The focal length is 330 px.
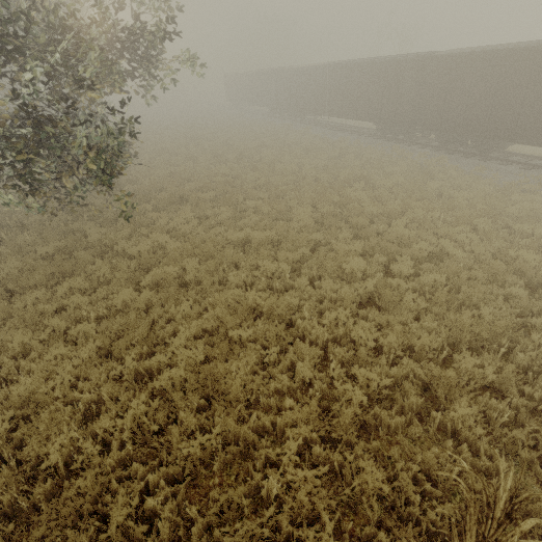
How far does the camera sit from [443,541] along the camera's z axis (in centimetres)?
389

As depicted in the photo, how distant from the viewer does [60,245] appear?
34.1 feet

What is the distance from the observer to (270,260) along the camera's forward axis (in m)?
8.77

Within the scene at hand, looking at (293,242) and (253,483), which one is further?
(293,242)

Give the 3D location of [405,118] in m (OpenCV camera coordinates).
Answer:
(8.06, -9.14, 19.07)

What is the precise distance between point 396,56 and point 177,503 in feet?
75.9

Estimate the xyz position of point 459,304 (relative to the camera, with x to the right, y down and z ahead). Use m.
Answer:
(4.19, 0.73, 7.26)

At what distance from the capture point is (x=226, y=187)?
14.4 meters

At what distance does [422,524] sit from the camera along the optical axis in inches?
147

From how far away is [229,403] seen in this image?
5527 millimetres

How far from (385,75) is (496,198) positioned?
480 inches

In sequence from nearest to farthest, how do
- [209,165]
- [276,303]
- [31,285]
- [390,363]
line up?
[390,363] → [276,303] → [31,285] → [209,165]

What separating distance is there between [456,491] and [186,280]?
688 centimetres

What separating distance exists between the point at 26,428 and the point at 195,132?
30.5 m

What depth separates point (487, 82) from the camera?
14230 millimetres

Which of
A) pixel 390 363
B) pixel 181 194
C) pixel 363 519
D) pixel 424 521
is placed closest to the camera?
pixel 424 521

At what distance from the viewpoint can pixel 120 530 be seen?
426 cm

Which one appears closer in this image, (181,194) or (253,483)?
(253,483)

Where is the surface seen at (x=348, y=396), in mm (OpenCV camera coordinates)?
(1182, 1877, 5099)

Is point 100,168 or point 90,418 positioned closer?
point 90,418

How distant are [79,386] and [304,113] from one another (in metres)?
31.1

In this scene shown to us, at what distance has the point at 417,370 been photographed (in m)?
5.55

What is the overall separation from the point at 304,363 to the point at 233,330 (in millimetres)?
1783
